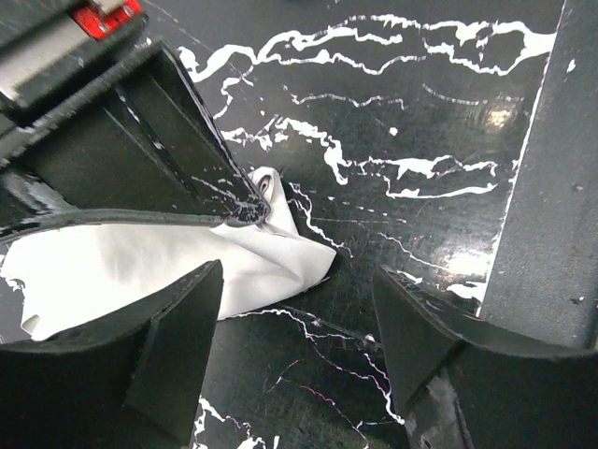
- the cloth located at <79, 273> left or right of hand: Left.
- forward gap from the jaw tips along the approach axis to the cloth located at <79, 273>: 0.046 m.
